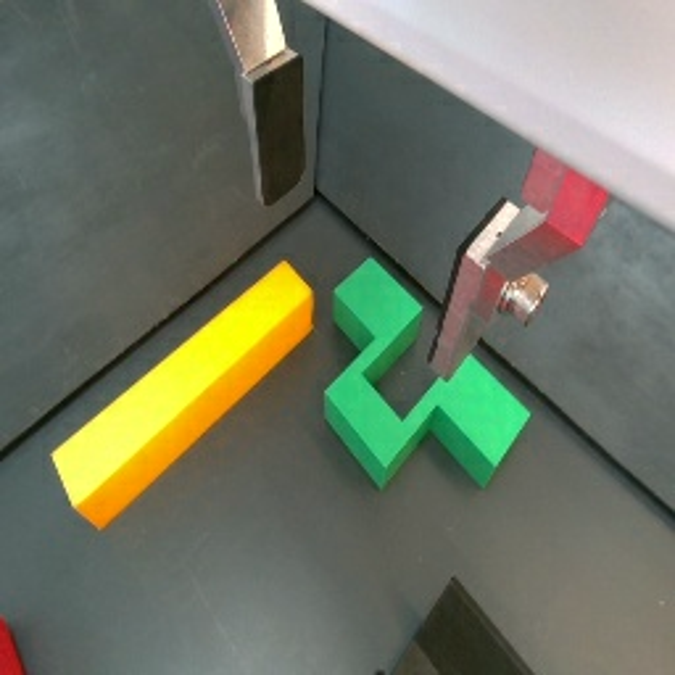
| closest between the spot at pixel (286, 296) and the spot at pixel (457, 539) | The spot at pixel (457, 539) |
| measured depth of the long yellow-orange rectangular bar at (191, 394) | 29.1 cm |
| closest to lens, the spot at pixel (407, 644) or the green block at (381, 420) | The spot at pixel (407, 644) |
